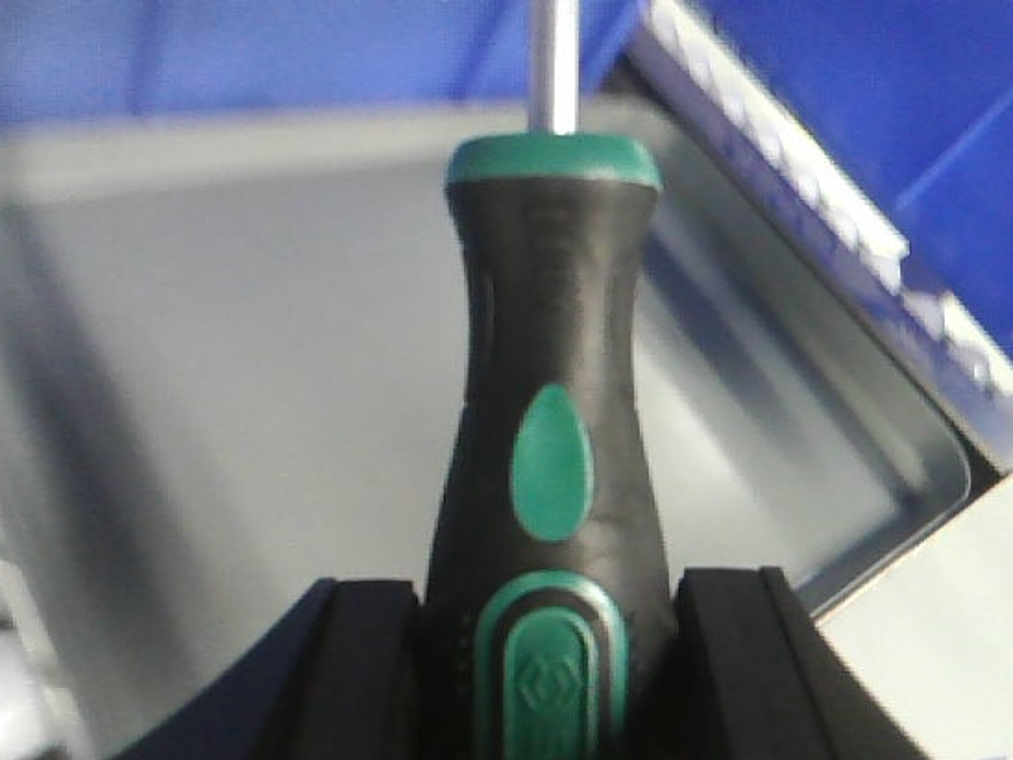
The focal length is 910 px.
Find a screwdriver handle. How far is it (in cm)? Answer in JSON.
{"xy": [546, 618], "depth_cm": 9.6}
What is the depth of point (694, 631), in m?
0.104
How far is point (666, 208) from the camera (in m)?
0.443
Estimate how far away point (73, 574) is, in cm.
22.7
